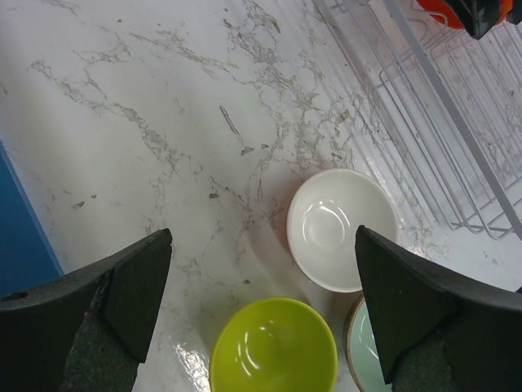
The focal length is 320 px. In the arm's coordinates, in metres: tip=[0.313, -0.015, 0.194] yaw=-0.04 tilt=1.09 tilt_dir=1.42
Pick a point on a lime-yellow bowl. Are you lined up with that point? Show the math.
Lime-yellow bowl: at (273, 355)
Where the gripper would land if lowered vertically: (226, 250)
Offset right in the image ≈ 0.044 m
Offset up in the image ≈ -0.098 m
Image right, in the arm's axes = (cos(yaw), sin(yaw)) = (cos(-0.04), sin(-0.04)) = (0.999, -0.040)
Image up, in the arm's axes = (-sin(yaw), cos(yaw)) = (0.040, 0.999)
Move = offset right × image right + offset up × image up = 0.044 × (0.999, -0.040) + (-0.098) × (0.040, 0.999) = (0.040, -0.100) m
Target = tip + move = (0.313, -0.015) + (0.040, -0.100) = (0.353, -0.115) m
Distance to move = √(0.040² + (-0.100)²) = 0.108 m
Lined up (within 0.02 m)? 0.108 ≥ 0.02, so no
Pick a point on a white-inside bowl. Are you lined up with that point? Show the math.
White-inside bowl: at (342, 230)
Where the gripper would land if lowered vertically: (226, 250)
Offset right in the image ≈ 0.122 m
Offset up in the image ≈ 0.022 m
Image right, in the arm's axes = (cos(yaw), sin(yaw)) = (cos(-0.04), sin(-0.04)) = (0.999, -0.040)
Image up, in the arm's axes = (-sin(yaw), cos(yaw)) = (0.040, 0.999)
Move = offset right × image right + offset up × image up = 0.122 × (0.999, -0.040) + 0.022 × (0.040, 0.999) = (0.123, 0.017) m
Target = tip + move = (0.313, -0.015) + (0.123, 0.017) = (0.436, 0.002) m
Distance to move = √(0.123² + 0.017²) = 0.124 m
Lined up (within 0.02 m)? 0.124 ≥ 0.02, so no
